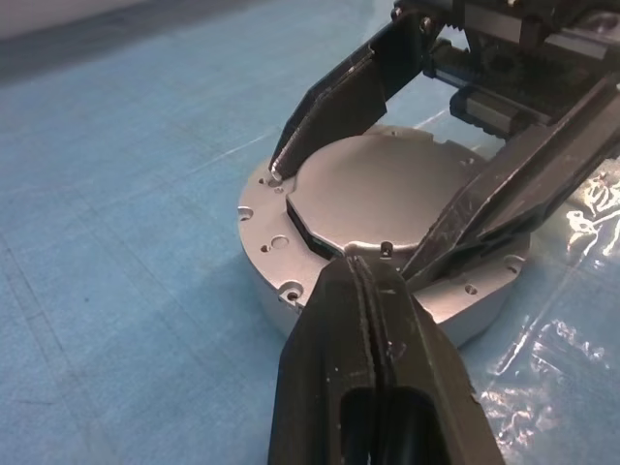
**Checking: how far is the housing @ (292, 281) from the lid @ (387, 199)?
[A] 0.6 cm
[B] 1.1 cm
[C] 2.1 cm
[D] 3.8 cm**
D

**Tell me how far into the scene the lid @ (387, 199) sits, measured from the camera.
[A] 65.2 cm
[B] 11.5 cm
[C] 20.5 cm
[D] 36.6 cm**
B

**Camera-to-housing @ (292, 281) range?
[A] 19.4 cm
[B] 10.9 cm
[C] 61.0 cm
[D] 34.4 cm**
B

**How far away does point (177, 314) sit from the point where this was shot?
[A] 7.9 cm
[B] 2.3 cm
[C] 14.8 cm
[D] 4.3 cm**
C

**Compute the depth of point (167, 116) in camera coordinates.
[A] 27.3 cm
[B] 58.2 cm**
A

